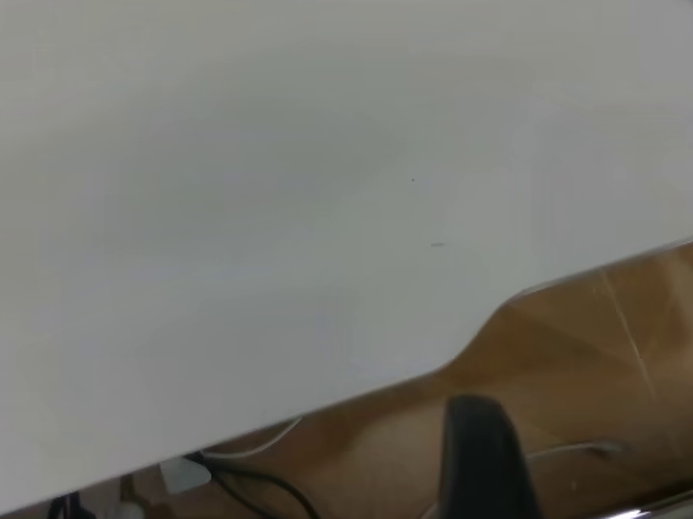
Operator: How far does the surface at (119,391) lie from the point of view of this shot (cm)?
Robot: Somewhere near 44.1 centimetres.
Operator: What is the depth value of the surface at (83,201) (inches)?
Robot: Roughly 18.2 inches.
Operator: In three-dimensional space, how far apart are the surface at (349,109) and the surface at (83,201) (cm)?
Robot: I'd say 14.8 centimetres.
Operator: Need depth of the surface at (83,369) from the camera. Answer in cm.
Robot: Depth: 44.3 centimetres.
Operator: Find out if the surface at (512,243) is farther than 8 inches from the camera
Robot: Yes
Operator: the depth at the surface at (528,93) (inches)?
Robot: Close to 18.6 inches.
